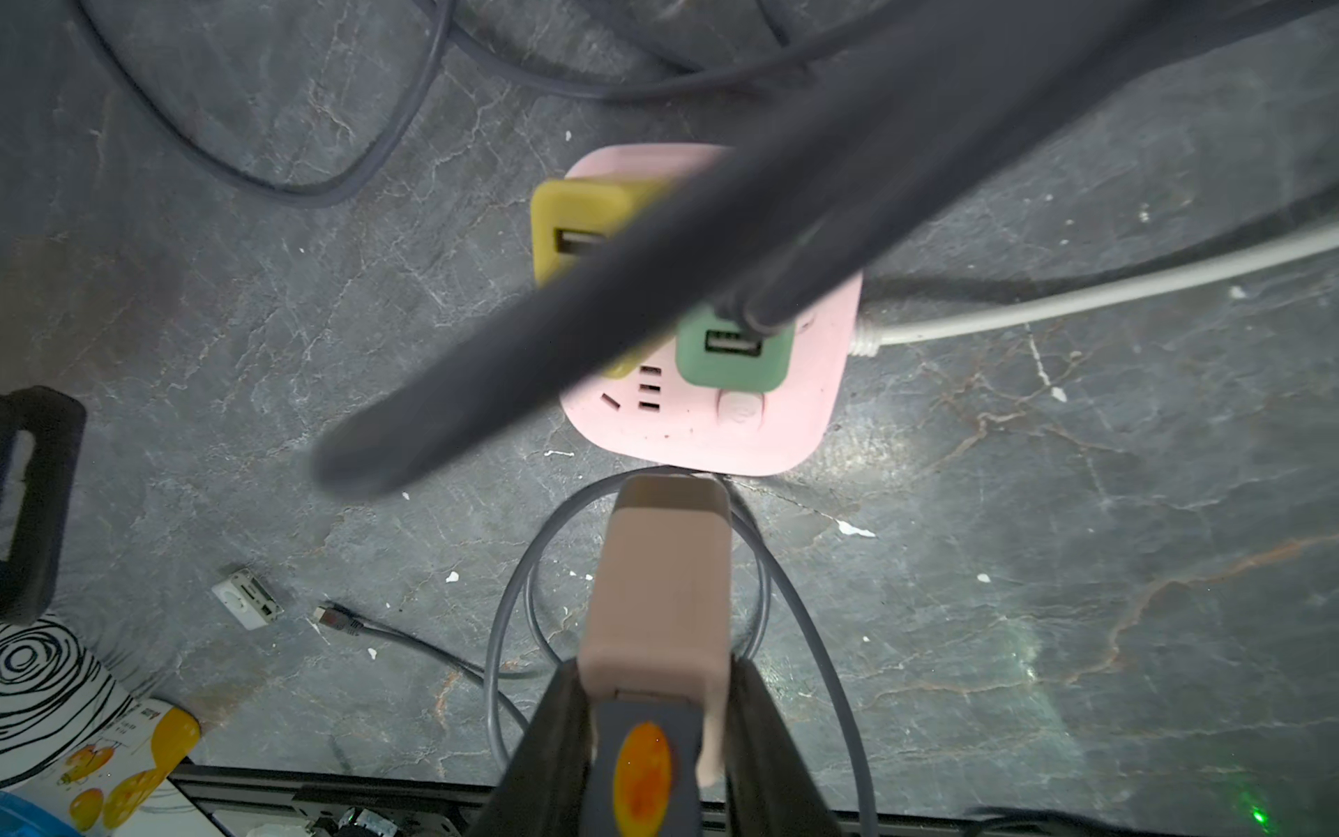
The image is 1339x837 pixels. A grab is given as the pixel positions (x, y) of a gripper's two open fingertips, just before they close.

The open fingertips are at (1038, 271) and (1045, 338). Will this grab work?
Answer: Yes

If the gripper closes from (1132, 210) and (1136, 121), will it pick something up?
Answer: No

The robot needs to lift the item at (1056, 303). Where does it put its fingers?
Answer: [[1038, 271], [1042, 337]]

